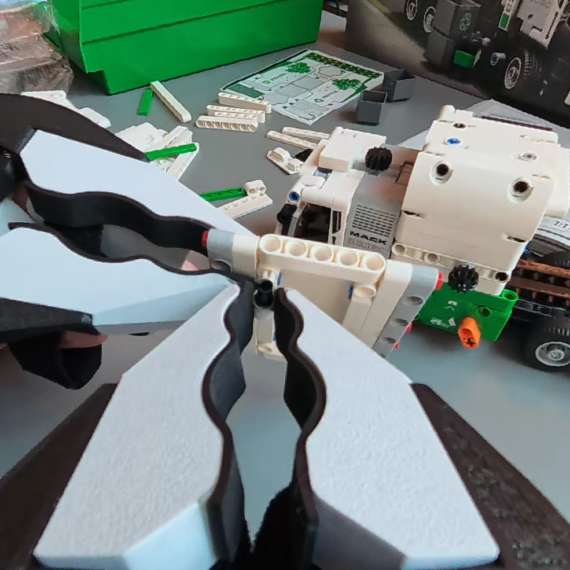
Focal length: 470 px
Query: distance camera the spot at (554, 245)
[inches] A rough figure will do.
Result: 12 inches or so.
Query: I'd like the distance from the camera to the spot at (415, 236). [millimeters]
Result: Depth: 226 millimeters.
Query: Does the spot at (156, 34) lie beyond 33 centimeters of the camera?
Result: Yes.
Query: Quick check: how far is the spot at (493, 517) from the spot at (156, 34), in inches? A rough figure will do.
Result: Close to 20 inches.
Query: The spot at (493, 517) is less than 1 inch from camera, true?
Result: No.
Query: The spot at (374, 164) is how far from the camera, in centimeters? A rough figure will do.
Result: 25 centimeters from the camera.
